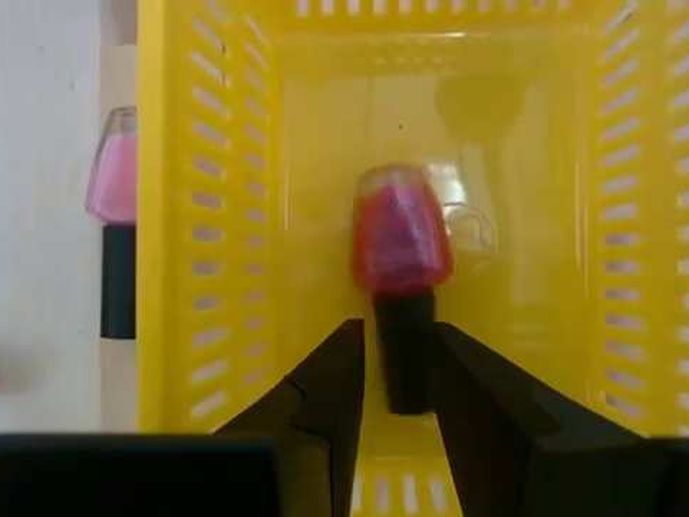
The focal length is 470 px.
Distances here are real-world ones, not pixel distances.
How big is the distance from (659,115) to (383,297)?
76 millimetres

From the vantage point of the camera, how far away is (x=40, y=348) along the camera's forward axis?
140mm

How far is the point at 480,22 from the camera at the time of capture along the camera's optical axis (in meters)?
0.13

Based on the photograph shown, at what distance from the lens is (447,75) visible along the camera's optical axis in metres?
0.13

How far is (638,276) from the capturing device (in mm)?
111

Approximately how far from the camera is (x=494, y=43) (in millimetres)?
130

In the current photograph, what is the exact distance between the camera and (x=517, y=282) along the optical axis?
130 millimetres

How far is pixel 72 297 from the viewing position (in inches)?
5.51

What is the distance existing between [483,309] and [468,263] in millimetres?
13

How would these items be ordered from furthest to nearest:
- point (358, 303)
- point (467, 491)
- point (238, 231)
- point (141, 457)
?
point (358, 303)
point (238, 231)
point (467, 491)
point (141, 457)

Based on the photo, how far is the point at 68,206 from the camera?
141 millimetres

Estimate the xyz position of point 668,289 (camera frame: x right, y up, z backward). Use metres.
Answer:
(0.071, -0.007, -0.101)

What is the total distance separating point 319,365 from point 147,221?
1.53 inches

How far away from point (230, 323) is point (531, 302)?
8.1 cm

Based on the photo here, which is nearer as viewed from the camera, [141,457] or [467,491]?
[141,457]

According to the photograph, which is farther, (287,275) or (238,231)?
(287,275)

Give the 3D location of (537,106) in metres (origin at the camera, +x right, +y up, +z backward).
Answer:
(0.054, 0.042, -0.129)
